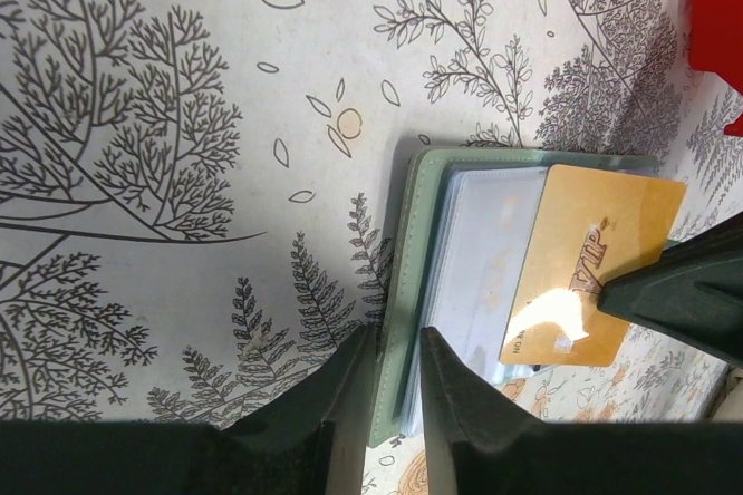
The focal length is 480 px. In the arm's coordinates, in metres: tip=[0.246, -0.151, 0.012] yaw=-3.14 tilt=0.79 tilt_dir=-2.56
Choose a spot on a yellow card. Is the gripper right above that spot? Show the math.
Yellow card: pixel (596, 259)
Spot straight below the gripper: (392, 329)
Offset right in the picture ≈ 0.087 m
Offset up in the picture ≈ 0.006 m
Picture right, in the arm's axes = (cos(yaw), sin(yaw)) = (cos(-3.14), sin(-3.14)) = (-1.000, -0.002)
Picture up, in the arm's axes = (-sin(yaw), cos(yaw)) = (0.002, -1.000)
Move = offset right × picture right + offset up × picture up = 0.087 × (-1.000, -0.002) + 0.006 × (0.002, -1.000) = (-0.087, -0.006) m
New position = tip + move = (0.246, -0.151) + (-0.087, -0.006) = (0.159, -0.157) m
Distance to move = √((-0.087)² + (-0.006)²) = 0.087 m
Lined up (within 0.02 m)? 0.087 ≥ 0.02, so no
